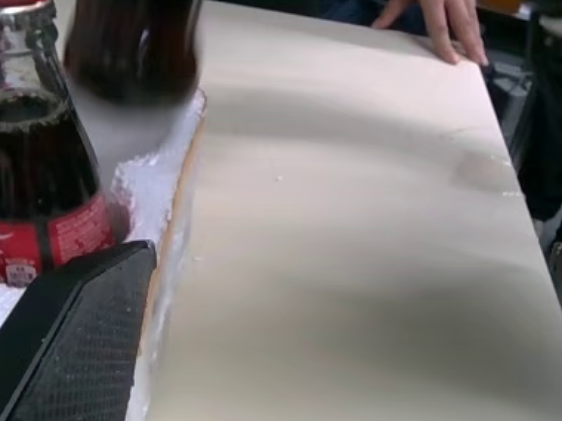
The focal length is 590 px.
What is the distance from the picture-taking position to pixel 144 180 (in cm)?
24.9

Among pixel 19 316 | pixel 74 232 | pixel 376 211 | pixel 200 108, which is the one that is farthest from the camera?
pixel 376 211

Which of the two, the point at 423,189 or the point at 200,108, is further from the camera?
the point at 423,189

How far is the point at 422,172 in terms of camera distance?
0.462 m

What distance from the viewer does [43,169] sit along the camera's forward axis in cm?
19.5

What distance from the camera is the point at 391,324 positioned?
0.329 meters

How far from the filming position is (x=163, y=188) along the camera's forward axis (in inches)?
9.75

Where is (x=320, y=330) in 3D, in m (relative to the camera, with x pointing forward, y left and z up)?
(0.319, -0.021, -0.066)

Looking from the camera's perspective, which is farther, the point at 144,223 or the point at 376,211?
the point at 376,211

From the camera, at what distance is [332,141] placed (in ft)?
1.574

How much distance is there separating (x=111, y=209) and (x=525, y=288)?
10.31 inches

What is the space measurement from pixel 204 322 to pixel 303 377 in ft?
0.198

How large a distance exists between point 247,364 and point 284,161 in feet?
0.624

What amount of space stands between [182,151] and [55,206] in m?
0.077

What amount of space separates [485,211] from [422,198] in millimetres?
48

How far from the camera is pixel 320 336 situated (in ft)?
1.038

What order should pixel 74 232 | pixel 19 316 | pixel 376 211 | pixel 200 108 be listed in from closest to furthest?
pixel 19 316, pixel 74 232, pixel 200 108, pixel 376 211

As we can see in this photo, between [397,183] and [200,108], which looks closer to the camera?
[200,108]

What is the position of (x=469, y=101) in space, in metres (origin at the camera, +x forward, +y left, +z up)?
(0.586, -0.191, 0.111)

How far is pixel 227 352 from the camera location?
0.982 ft

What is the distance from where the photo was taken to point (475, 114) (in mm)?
561

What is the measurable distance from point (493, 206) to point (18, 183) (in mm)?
348

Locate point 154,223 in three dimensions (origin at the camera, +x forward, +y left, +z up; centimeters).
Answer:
(23.3, 5.0, -0.5)
